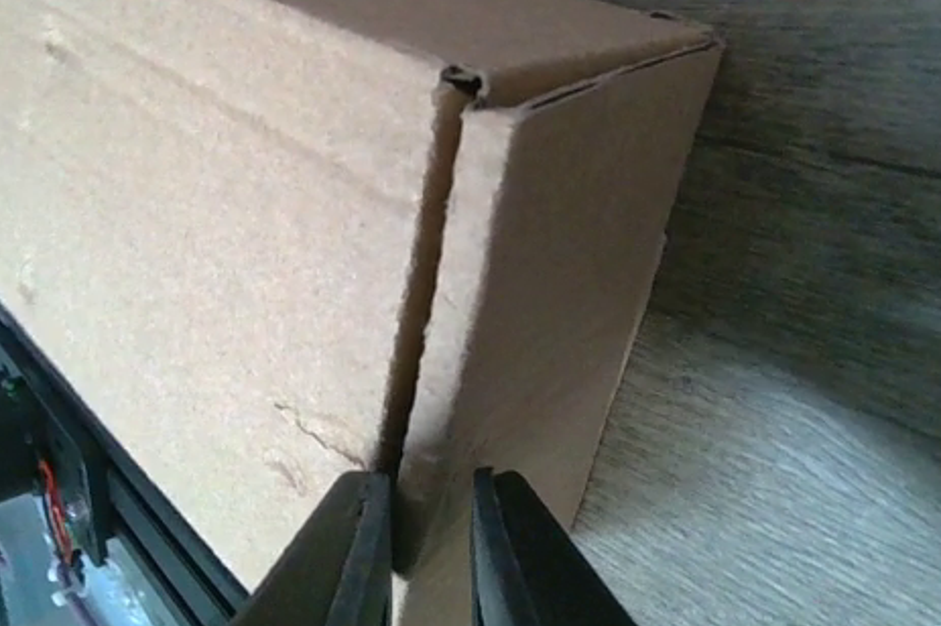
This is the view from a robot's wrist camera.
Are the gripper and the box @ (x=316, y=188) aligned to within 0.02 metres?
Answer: No
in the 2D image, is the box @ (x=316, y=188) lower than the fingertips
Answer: No
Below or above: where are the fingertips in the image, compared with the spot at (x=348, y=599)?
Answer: Above
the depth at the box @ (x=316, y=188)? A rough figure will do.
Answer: About 0.09 metres
